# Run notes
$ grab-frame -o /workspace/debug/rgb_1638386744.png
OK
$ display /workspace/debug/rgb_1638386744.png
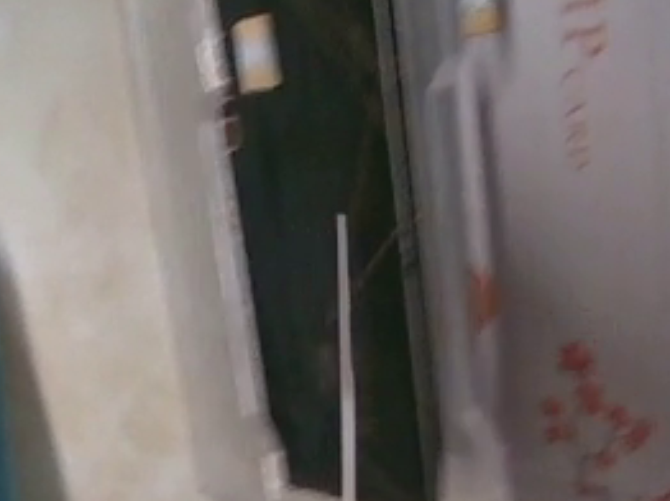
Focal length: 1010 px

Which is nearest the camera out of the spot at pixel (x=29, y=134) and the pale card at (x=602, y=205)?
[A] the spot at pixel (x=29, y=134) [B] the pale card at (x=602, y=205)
[B] the pale card at (x=602, y=205)
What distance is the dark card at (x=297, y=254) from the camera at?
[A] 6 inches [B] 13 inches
[A] 6 inches
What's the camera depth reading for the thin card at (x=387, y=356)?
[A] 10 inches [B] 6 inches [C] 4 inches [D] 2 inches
[B] 6 inches
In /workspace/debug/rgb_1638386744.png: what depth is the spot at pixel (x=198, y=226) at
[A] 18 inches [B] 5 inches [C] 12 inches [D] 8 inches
[D] 8 inches
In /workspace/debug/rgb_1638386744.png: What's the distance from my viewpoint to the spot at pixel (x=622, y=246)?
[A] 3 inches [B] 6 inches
[B] 6 inches
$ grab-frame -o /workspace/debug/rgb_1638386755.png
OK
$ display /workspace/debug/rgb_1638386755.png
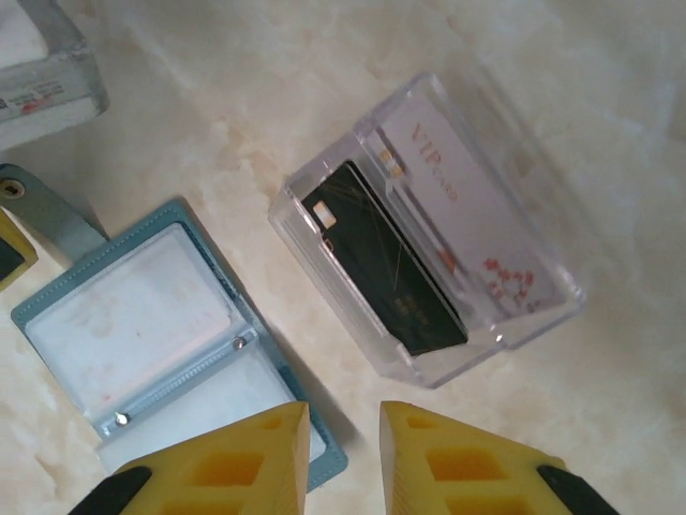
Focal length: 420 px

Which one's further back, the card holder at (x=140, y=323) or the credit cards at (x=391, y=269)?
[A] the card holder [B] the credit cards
[A] the card holder
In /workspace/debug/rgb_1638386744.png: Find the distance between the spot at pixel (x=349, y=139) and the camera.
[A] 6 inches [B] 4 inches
[A] 6 inches
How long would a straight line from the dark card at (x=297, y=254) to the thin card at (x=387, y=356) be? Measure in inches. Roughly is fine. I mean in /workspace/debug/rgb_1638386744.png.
1 inch.
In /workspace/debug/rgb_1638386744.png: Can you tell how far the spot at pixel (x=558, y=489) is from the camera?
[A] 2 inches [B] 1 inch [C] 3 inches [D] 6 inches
[D] 6 inches
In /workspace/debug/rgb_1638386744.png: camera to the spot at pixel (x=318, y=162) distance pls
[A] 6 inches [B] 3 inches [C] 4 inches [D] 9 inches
[A] 6 inches
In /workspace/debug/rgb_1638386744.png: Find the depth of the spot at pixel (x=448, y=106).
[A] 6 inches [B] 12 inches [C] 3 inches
[A] 6 inches
